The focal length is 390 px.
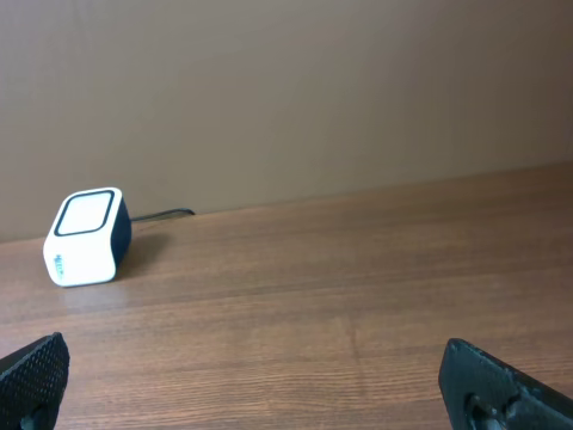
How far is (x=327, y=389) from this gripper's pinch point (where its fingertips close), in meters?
0.233

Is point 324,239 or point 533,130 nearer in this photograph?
point 324,239

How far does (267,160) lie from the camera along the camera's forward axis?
1.973ft

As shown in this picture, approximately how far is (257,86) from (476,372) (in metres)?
0.521

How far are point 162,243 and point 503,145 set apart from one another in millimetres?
535

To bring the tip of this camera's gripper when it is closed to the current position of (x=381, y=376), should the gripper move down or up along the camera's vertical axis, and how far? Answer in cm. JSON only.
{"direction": "down", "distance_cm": 9.1}

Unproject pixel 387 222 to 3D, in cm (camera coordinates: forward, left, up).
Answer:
(53.2, -13.4, -1.0)

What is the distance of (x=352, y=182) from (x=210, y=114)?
0.805 ft

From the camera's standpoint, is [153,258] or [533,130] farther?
[533,130]

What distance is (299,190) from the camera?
2.061ft

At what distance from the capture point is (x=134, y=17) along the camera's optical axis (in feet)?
1.632

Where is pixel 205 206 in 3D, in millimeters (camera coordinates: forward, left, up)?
(630, 134, 15)

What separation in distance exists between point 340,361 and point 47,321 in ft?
1.076

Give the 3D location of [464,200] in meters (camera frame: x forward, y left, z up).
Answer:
(0.565, -0.249, 0.021)

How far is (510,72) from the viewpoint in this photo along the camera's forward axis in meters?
0.569

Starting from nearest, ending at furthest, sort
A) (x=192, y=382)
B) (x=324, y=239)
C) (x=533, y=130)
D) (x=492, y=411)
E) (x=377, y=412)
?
1. (x=492, y=411)
2. (x=377, y=412)
3. (x=192, y=382)
4. (x=324, y=239)
5. (x=533, y=130)

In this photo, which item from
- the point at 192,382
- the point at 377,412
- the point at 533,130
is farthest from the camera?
the point at 533,130

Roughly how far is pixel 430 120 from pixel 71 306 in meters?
0.551

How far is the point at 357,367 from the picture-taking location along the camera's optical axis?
0.318 m

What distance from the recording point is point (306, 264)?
463 mm

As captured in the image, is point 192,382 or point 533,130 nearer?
point 192,382

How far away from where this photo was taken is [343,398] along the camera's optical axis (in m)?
0.292

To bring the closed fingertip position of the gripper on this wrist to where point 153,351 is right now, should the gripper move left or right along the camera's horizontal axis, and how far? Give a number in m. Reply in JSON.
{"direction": "left", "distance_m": 0.117}

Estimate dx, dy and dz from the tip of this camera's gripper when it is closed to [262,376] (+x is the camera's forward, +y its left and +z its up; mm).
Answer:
(223, 12, -98)

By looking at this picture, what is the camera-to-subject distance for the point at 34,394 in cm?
7.7

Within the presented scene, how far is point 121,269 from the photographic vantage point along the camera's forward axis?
0.500 meters

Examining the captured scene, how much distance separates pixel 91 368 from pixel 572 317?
42.5cm
